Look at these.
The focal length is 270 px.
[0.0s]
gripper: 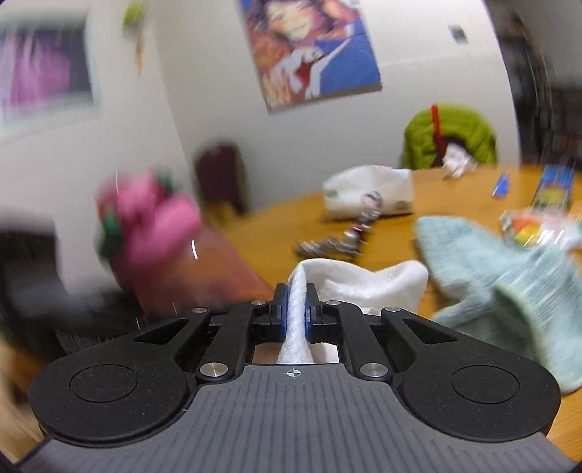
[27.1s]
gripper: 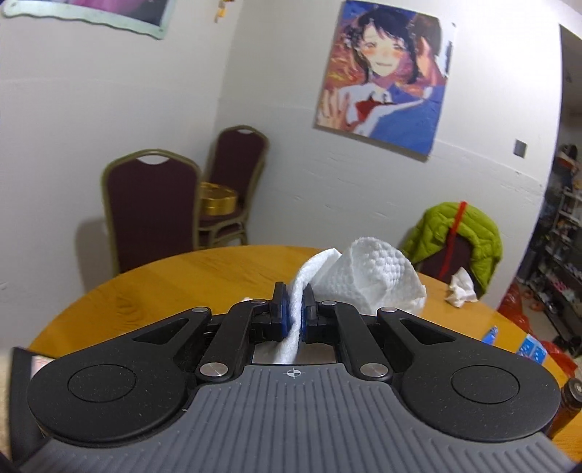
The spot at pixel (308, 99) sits 1.56 meters from the camera.
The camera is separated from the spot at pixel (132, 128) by 1.21 meters.
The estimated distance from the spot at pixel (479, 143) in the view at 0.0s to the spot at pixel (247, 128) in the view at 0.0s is 1.41 meters.
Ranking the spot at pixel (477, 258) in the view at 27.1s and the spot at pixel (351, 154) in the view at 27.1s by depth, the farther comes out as the spot at pixel (351, 154) in the view at 27.1s.
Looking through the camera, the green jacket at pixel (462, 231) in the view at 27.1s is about 1.26 meters away.
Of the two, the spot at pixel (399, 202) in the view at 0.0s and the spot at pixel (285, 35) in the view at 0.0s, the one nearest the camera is the spot at pixel (399, 202) in the view at 0.0s.
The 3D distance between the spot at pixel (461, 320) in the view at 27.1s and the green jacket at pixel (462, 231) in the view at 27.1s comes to 0.92 meters.
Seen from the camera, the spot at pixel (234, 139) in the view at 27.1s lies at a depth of 1.73 meters.
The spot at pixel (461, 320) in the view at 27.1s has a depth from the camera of 0.52 meters.
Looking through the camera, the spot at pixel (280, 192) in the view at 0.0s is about 1.82 meters away.
